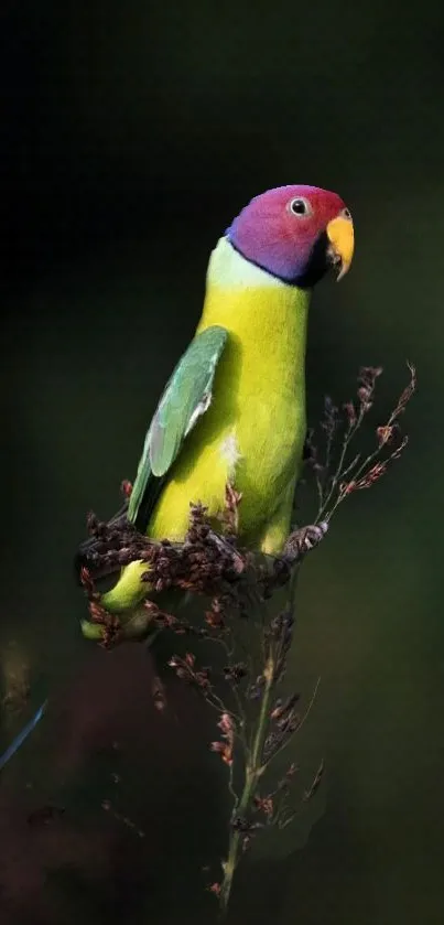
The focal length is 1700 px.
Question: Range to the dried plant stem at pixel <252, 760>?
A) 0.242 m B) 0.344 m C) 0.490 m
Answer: C

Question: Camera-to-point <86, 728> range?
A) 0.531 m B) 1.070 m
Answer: A

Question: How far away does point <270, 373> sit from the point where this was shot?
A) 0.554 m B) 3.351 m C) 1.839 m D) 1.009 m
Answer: A

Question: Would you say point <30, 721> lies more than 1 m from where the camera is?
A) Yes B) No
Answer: B

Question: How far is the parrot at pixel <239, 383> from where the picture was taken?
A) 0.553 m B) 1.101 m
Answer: A

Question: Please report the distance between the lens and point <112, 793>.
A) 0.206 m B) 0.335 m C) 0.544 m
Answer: C

